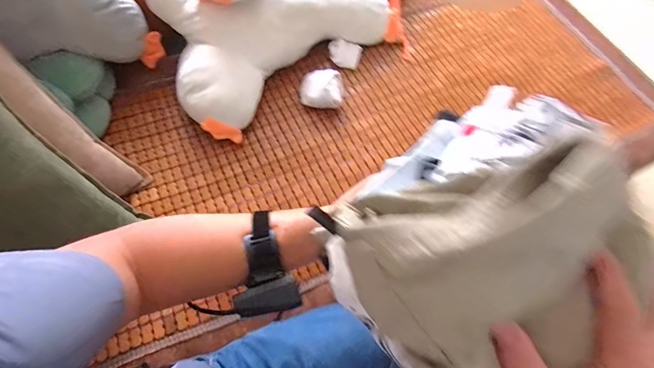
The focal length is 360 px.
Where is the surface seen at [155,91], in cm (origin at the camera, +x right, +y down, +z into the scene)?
(-37.6, -20.2, 78.0)

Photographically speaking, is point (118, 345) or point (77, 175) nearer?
point (77, 175)

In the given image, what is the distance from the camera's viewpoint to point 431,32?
0.90 meters

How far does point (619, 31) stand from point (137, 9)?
2.09 m

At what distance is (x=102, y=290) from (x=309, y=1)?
2.250 ft

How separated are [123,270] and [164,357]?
0.32 m

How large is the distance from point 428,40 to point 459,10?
152 mm

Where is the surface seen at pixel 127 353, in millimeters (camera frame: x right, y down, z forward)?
(-312, 264, 558)

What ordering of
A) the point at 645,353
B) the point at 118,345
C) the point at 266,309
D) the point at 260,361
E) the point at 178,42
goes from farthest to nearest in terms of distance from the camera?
the point at 178,42
the point at 118,345
the point at 260,361
the point at 266,309
the point at 645,353

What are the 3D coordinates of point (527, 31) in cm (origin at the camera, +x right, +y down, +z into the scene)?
(52.3, -39.8, 93.2)

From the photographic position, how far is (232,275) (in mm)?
398

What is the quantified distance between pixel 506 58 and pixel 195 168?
782 mm

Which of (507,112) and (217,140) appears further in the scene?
(217,140)

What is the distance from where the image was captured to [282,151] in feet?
2.42

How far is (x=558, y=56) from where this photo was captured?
902mm

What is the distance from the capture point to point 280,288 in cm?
38.1

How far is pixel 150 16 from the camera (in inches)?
28.33

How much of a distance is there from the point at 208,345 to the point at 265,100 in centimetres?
49.1

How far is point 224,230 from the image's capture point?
0.39 metres

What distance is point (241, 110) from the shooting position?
729 millimetres

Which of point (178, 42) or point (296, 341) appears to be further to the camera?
point (178, 42)

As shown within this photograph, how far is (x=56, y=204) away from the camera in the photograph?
19.68 inches

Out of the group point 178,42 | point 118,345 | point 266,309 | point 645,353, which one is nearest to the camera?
point 645,353
